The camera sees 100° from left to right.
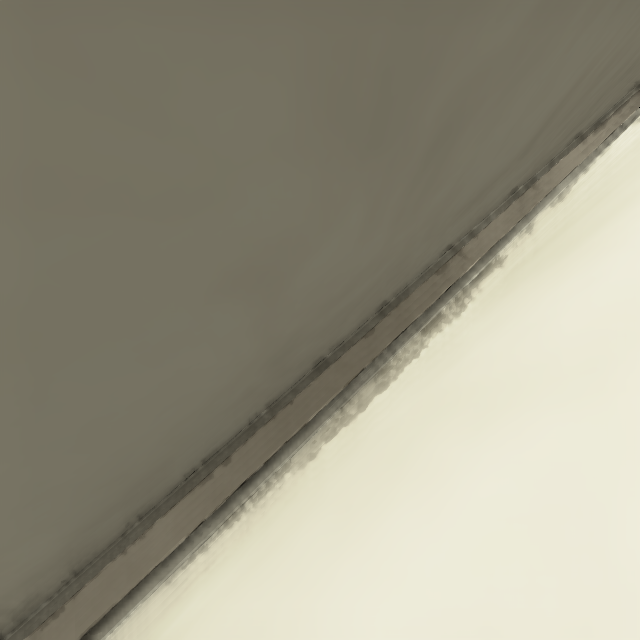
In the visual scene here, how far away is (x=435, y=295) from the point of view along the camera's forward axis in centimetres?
119.9

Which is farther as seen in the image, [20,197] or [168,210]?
[168,210]

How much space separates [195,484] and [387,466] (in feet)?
3.53

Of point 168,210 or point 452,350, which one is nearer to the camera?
point 168,210

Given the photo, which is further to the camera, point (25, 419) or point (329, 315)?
point (329, 315)

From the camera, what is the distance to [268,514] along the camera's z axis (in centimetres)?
27.2

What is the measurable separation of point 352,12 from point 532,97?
618 millimetres

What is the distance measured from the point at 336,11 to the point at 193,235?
6.69 inches

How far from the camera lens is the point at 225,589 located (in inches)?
6.29

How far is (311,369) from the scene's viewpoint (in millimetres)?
1116

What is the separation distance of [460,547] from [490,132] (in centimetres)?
69.6

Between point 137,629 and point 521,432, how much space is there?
562 millimetres

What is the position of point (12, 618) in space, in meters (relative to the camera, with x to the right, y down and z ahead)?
(-0.778, 0.755, 0.669)

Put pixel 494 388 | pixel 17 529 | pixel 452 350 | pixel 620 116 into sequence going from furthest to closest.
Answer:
1. pixel 620 116
2. pixel 17 529
3. pixel 452 350
4. pixel 494 388

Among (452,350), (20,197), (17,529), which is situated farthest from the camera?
(17,529)

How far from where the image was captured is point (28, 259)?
0.471 ft

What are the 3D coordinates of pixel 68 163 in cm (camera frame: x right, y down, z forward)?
(-12.1, -7.5, 12.7)

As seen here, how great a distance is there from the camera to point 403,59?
226mm

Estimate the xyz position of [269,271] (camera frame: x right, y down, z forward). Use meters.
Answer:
(-0.062, -0.059, 0.323)

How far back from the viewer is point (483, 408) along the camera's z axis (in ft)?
0.29

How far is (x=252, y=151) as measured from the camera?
190 millimetres

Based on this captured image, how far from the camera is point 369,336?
110.0cm

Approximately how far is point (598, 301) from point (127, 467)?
2.079ft
